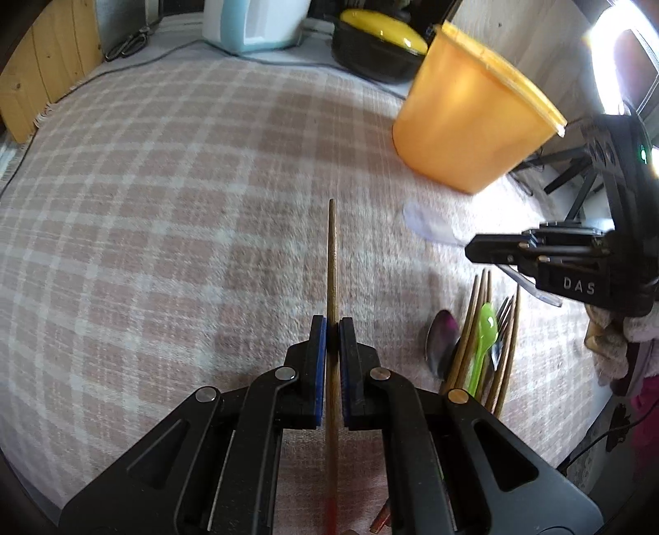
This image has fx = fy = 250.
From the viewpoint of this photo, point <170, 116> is 180 mm away.
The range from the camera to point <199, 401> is 61 mm.
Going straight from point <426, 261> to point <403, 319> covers 53 mm.
